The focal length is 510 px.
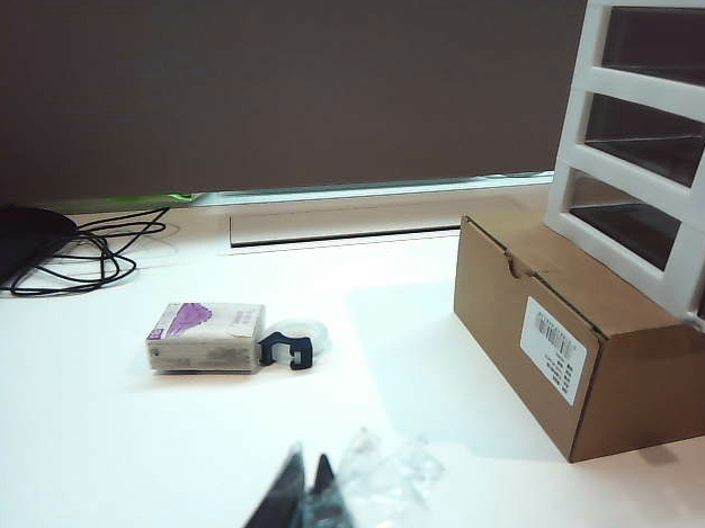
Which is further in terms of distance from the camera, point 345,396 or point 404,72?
point 404,72

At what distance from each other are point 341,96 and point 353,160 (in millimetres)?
83

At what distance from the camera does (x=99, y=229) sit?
0.59 metres

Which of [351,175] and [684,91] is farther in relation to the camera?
[351,175]

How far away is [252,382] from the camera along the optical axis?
0.36 metres

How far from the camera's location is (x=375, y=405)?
33.9 centimetres

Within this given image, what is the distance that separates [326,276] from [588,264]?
24.6 centimetres

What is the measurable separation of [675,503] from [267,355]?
0.26 m

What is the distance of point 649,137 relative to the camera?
0.31 metres

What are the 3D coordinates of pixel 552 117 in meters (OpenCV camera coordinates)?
(0.275, -0.201, 0.704)

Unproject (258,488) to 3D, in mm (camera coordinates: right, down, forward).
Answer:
(-51, 123, 281)

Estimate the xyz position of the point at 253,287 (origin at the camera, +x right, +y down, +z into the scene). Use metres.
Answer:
(-0.092, 0.022, 0.478)

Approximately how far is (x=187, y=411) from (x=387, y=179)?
44.9cm

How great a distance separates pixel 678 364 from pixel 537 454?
93mm

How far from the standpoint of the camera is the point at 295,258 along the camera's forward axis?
53.3 centimetres

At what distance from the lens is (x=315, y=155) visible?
0.66m

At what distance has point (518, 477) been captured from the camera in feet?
0.95

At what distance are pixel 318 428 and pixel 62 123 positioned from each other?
0.48 metres

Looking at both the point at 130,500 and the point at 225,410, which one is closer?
the point at 130,500

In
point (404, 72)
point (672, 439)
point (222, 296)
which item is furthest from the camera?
point (404, 72)

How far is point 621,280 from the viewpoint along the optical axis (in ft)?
1.01

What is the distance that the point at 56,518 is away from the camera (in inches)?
10.36

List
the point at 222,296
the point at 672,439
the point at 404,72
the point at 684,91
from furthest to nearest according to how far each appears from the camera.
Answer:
the point at 404,72 > the point at 222,296 > the point at 672,439 > the point at 684,91
